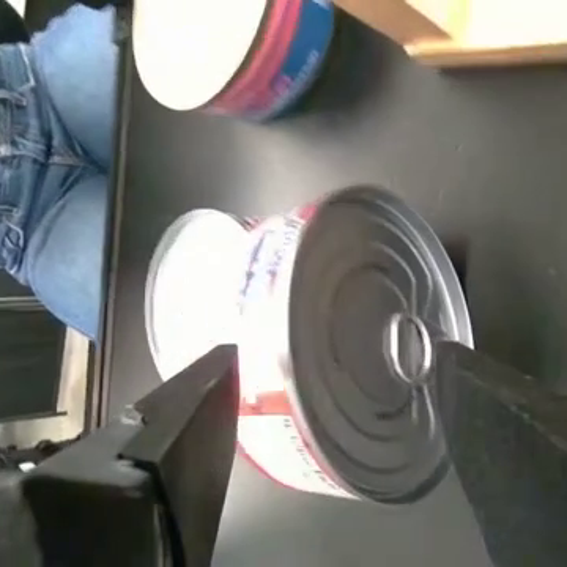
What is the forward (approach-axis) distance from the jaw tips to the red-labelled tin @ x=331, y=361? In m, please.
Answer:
Approx. 0.011 metres.
